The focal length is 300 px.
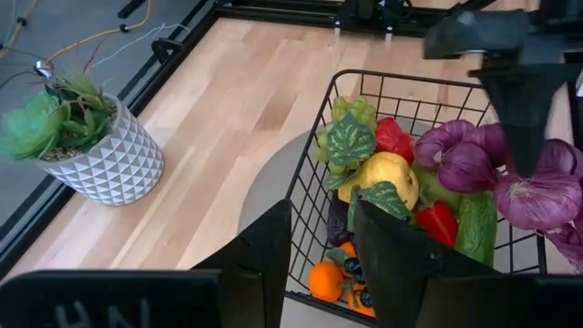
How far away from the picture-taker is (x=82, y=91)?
1.252 feet

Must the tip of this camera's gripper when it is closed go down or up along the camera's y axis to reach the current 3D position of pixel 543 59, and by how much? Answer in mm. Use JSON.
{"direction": "up", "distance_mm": 88}

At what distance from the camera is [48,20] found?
276.7cm

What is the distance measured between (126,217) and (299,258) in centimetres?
28.4

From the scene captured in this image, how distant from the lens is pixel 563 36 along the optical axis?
0.191 metres

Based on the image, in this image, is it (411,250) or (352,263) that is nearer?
(411,250)

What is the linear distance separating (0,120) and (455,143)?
1.778 ft

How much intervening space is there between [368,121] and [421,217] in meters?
0.129

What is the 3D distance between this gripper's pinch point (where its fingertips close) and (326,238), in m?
0.312

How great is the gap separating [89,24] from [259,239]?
346.8 centimetres

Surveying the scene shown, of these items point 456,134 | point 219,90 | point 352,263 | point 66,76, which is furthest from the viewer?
point 219,90

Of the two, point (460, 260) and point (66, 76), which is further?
point (66, 76)

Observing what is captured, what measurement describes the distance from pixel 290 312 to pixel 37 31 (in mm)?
3586

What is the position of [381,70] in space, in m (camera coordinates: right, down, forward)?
(0.170, -0.188, 0.574)

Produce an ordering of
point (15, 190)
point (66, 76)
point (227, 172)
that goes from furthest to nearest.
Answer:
point (15, 190)
point (227, 172)
point (66, 76)

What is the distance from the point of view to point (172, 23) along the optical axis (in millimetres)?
2530

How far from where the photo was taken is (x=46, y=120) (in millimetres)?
363

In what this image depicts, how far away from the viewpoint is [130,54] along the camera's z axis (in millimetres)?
2336

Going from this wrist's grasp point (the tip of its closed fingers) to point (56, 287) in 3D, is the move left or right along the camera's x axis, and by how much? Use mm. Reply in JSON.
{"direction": "left", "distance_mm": 40}

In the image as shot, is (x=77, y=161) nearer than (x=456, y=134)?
No

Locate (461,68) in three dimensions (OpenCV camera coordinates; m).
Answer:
(0.314, -0.184, 0.549)

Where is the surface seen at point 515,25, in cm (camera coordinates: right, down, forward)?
(14.2, -9.1, 18.8)

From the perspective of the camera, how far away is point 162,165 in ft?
1.649

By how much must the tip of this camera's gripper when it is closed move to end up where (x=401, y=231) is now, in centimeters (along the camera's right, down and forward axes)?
(1.8, -0.2, -3.2)

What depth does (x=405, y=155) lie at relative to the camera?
373mm

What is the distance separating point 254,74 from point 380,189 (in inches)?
16.28

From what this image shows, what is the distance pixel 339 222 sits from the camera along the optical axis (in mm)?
376
